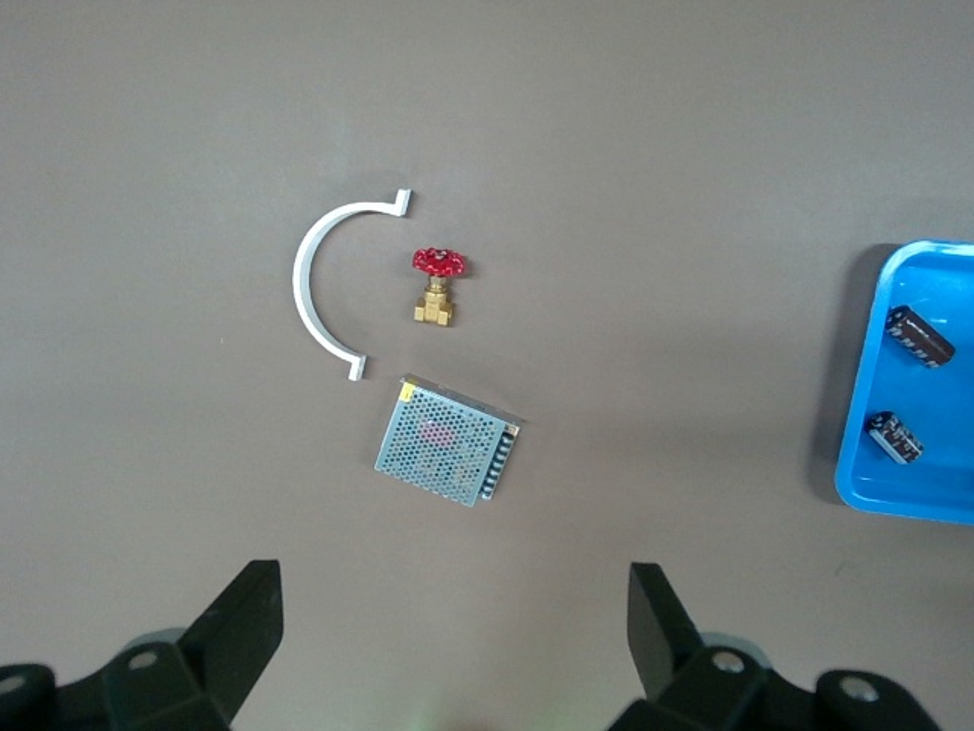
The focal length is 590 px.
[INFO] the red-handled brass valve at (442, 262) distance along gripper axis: 16.2 in
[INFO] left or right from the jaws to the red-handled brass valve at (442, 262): left
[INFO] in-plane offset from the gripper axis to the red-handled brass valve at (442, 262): left: 1.5 in, then up: 5.1 in
